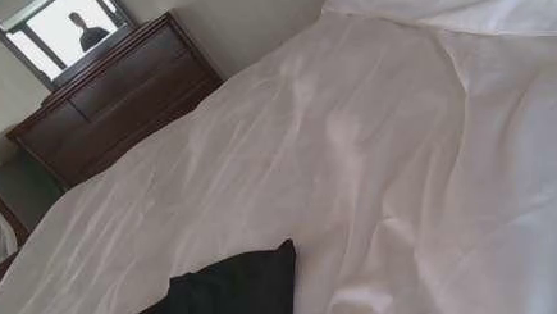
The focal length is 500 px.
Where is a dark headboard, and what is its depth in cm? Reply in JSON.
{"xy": [154, 77], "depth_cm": 285.2}
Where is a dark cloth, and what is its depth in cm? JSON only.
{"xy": [91, 36], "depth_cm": 306.5}
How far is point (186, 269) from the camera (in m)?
0.67
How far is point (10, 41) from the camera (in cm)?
295.4
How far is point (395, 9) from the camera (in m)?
1.06
